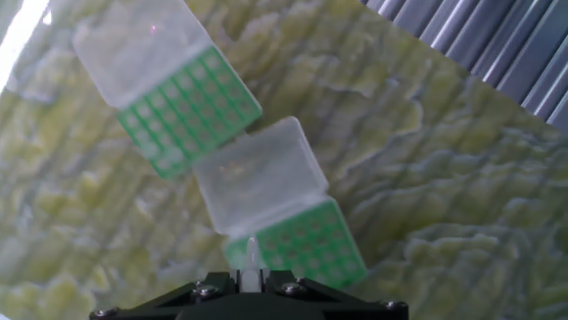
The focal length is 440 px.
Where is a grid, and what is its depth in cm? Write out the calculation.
Location: (201, 106)
Edges: (141, 150), (239, 79)
Apparent size = √((239 − 141)² + (150 − 79)²) = 121 px
Physical size ≈ 11.9 cm
Distance = focal length × physical size ÷ apparent size = 440 × 11.9 ÷ 121 = 43.3 cm
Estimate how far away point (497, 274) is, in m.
0.581
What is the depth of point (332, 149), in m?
0.572
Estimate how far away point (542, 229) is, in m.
0.576
